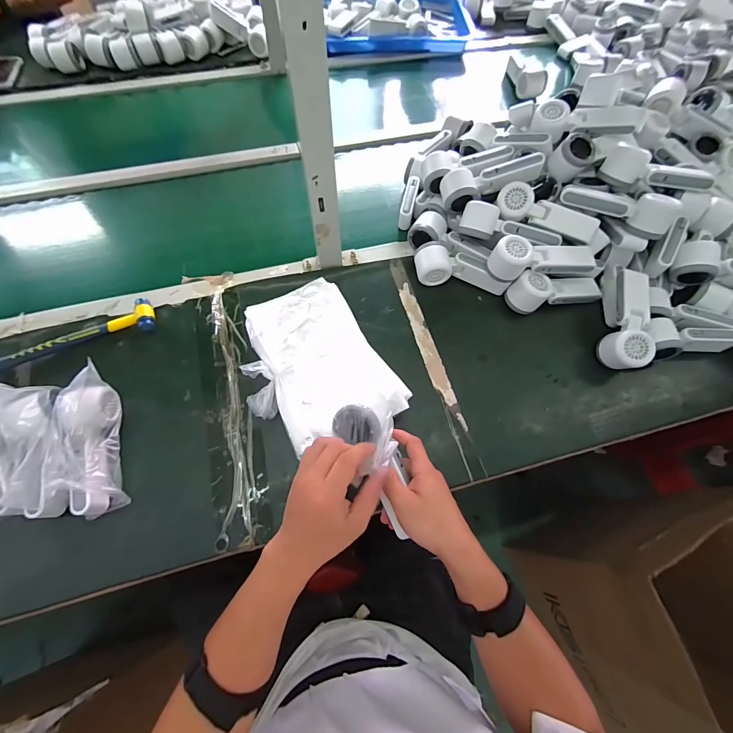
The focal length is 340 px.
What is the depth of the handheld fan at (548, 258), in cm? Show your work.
Edge pixels: (486, 261), (593, 253)
Physical size ≈ 17.2 cm
Size in the image = √((593 − 486)² + (261 − 253)²) = 107 px
Depth = focal length × physical size ÷ size in the image = 340 × 17.2 ÷ 107 = 54.7 cm
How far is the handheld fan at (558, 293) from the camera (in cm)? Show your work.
Edge pixels: (504, 299), (595, 281)
Physical size ≈ 15.7 cm
Size in the image = √((595 − 504)² + (299 − 281)²) = 93 px
Depth = focal length × physical size ÷ size in the image = 340 × 15.7 ÷ 93 = 57.4 cm
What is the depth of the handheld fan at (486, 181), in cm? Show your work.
Edge pixels: (440, 196), (542, 154)
Physical size ≈ 19.0 cm
Size in the image = √((542 − 440)² + (196 − 154)²) = 110 px
Depth = focal length × physical size ÷ size in the image = 340 × 19.0 ÷ 110 = 58.7 cm
